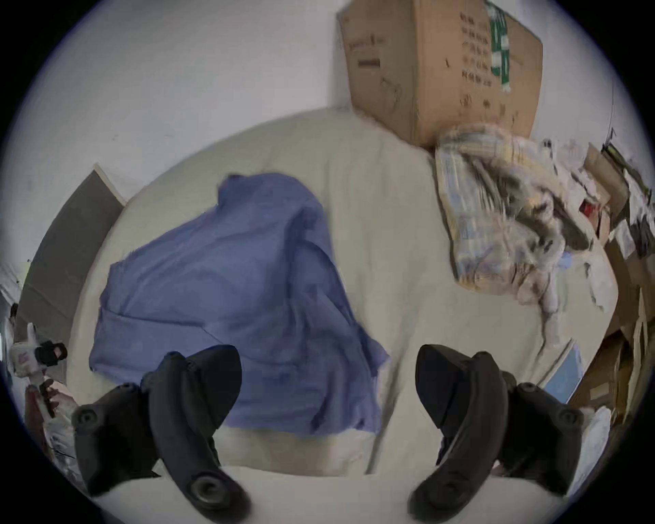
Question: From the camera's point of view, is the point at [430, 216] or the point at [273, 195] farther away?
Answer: That would be the point at [273, 195].

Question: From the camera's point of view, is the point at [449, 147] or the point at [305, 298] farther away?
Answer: That would be the point at [449, 147].

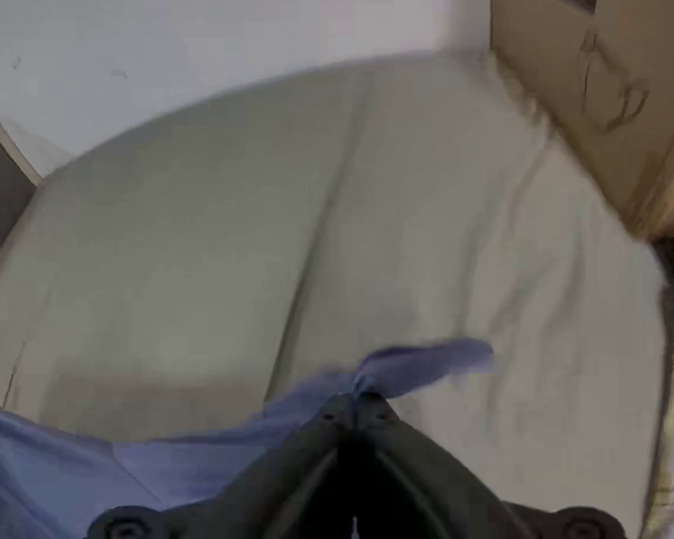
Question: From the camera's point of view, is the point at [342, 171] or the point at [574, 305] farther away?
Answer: That would be the point at [342, 171].

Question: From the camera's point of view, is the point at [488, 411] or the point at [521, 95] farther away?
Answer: That would be the point at [521, 95].

